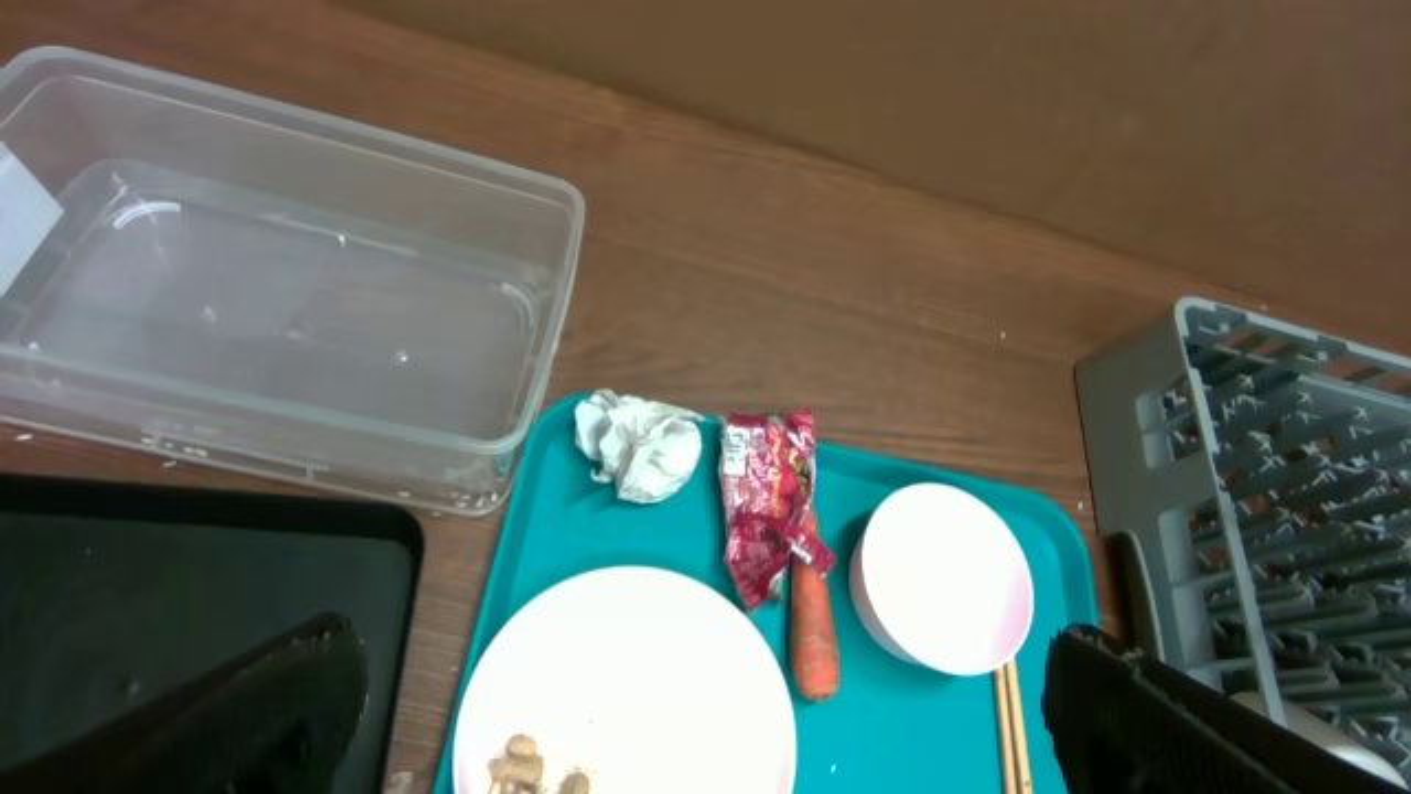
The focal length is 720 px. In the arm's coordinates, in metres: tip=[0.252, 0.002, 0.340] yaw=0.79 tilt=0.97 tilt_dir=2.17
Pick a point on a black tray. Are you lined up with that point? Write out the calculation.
Black tray: pixel (199, 596)
Spot straight below the gripper: (533, 743)
Offset right in the image ≈ -0.185 m
Offset up in the image ≈ 0.067 m
Image right, in the arm's axes = (cos(yaw), sin(yaw)) = (cos(0.79), sin(0.79)) = (0.704, 0.710)
Image up, in the arm's axes = (-sin(yaw), cos(yaw)) = (-0.710, 0.704)
Move = offset right × image right + offset up × image up = -0.185 × (0.704, 0.710) + 0.067 × (-0.710, 0.704) = (-0.178, -0.084) m
Target = tip + move = (0.252, 0.002) + (-0.178, -0.084) = (0.074, -0.082) m
Distance to move = √((-0.178)² + (-0.084)²) = 0.197 m
Lined up (within 0.02 m)? 0.197 ≥ 0.02, so no
